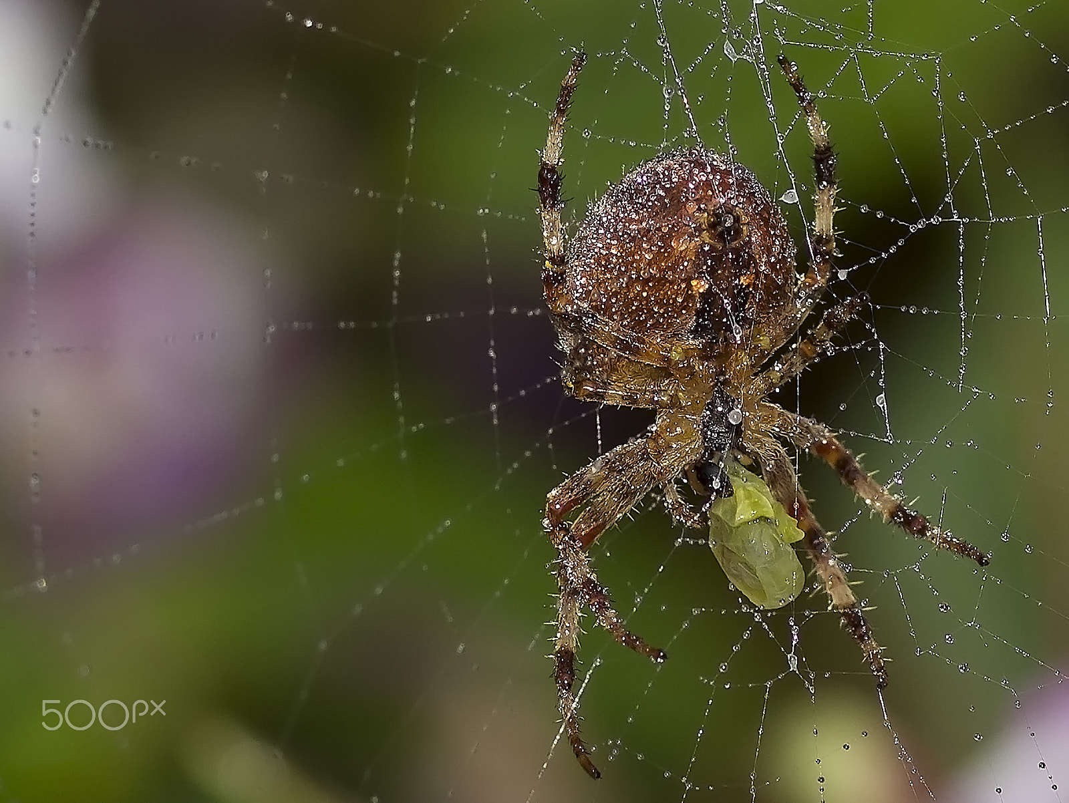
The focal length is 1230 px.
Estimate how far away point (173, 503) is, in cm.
5.6
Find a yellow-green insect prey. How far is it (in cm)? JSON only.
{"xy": [755, 540], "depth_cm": 5.1}
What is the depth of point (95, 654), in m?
0.056
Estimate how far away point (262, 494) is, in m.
0.059
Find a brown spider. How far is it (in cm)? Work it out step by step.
Pixel: (693, 363)
Opposite edges: (580, 53), (596, 774)
Size in the image = sqrt((596 - 580)^2 + (774 - 53)^2) = 721 px
Actual size: about 3.2 cm
Depth = focal length * actual size / size in the image = 1230 * 3.2 / 721 = 5.5 cm
